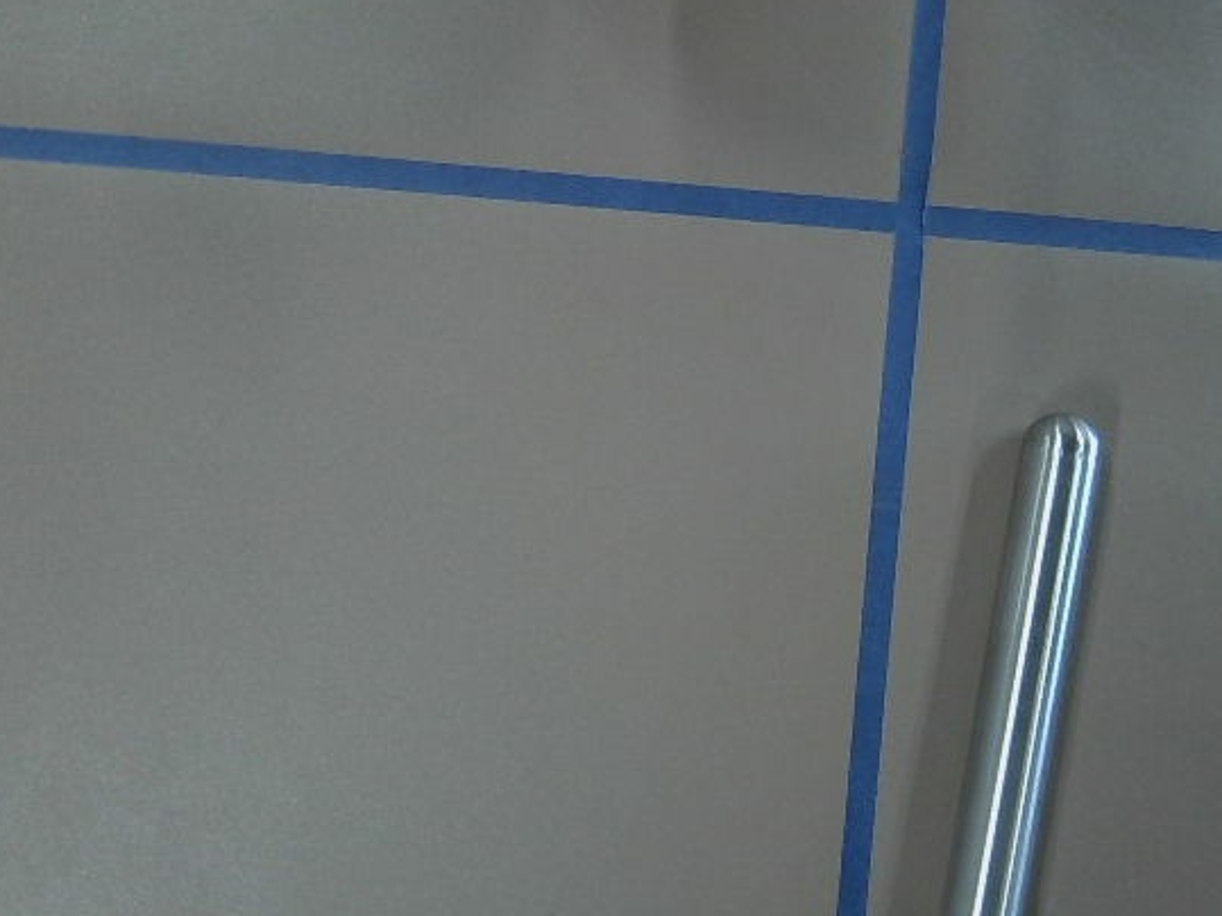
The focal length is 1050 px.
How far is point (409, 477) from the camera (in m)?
0.338
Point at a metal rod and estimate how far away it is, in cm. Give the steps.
Position in the image: (1055, 495)
Edge pixels: (982, 687), (1063, 701)
Size in pixels = √((1063 − 982)² + (701 − 687)²) = 82 px
True size ≈ 2.5 cm
Depth = focal length × true size / size in pixels = 1050 × 2.5 / 82 = 32.0 cm
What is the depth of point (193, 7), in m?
0.329
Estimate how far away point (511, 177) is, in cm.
33.4
